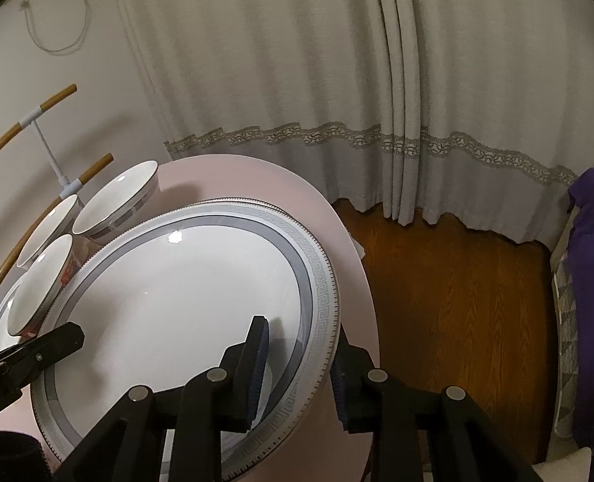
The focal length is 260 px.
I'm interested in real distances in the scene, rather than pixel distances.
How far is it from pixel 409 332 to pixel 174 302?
0.81 metres

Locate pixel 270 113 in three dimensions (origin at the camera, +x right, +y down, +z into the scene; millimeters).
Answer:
(-117, -567, 1060)

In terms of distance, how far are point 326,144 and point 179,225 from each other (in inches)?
38.31

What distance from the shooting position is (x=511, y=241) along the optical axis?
35.66 inches

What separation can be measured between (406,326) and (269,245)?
79.6 cm

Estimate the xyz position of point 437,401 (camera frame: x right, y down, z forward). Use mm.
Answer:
(44, 49, 61)

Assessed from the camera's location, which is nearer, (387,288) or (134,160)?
(387,288)

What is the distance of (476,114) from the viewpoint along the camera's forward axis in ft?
2.19

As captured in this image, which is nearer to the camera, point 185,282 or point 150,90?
point 185,282

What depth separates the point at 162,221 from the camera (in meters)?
0.20

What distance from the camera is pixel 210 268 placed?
0.17 m

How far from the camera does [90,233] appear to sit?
18.3cm

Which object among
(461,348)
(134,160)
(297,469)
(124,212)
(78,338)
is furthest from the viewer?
(134,160)

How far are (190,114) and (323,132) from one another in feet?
2.46

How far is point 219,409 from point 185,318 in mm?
105

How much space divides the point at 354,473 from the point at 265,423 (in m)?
0.06

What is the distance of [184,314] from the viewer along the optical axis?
156 mm

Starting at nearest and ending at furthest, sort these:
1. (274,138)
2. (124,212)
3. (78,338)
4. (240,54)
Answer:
(78,338), (124,212), (240,54), (274,138)

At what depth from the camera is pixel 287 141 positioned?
1.12m

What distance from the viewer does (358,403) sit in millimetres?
65

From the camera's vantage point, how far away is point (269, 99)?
100.9cm

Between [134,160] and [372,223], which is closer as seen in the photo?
[372,223]

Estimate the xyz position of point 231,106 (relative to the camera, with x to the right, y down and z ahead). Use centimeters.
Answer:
(-31.2, -65.1, 110.9)
